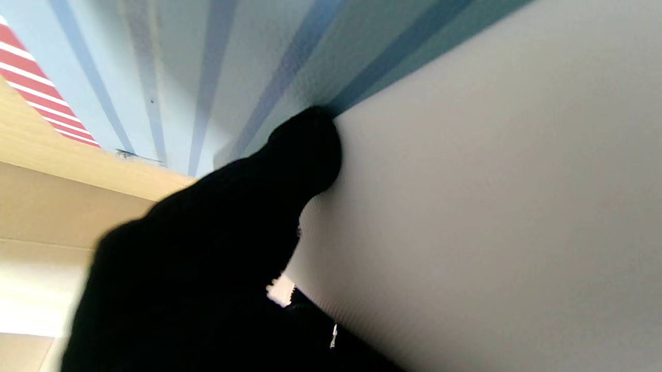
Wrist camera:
What depth would a depth sensor at the camera report for the spot at <47, 353>, in cm? Number only. Answer: 30.5
